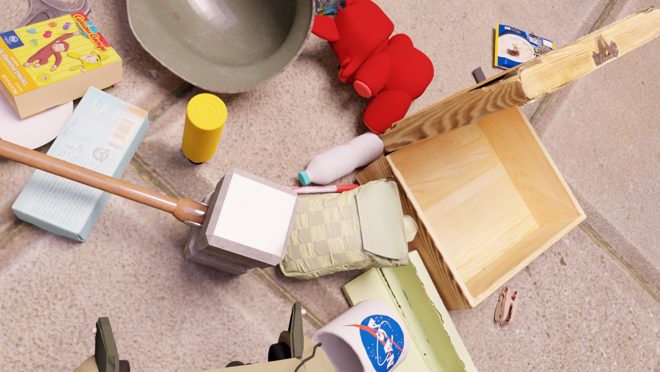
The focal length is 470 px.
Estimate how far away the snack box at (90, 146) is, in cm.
56.6
